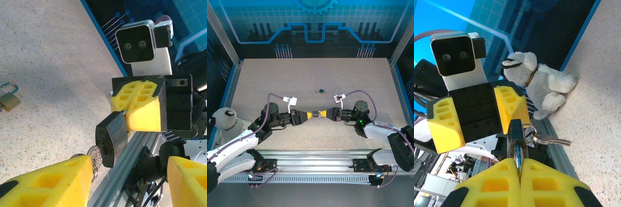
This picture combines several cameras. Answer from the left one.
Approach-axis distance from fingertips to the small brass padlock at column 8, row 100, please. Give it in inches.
Roughly 6.4 in

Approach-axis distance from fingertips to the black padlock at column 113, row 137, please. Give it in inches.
Roughly 1.0 in

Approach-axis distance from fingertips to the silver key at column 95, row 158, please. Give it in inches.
Roughly 0.4 in

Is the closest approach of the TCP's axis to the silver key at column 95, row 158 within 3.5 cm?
Yes

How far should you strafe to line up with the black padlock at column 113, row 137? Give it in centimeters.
Left: 1.1 cm

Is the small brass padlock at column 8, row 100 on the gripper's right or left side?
Left

